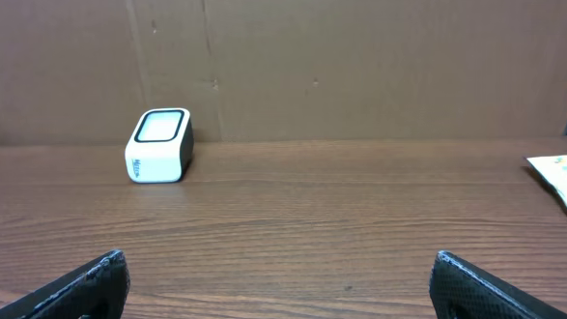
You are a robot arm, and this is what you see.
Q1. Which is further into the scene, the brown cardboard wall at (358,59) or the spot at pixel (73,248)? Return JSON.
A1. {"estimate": "brown cardboard wall at (358,59)"}

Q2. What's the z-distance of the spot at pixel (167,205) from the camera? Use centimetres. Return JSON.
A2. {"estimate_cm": 45}

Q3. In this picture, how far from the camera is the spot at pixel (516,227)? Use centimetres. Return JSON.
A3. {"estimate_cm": 38}

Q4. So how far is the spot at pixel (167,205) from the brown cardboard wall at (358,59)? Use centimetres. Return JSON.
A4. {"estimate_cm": 41}

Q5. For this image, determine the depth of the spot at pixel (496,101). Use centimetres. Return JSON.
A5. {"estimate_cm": 59}

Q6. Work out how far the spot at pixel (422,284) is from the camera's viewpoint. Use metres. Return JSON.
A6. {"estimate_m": 0.31}

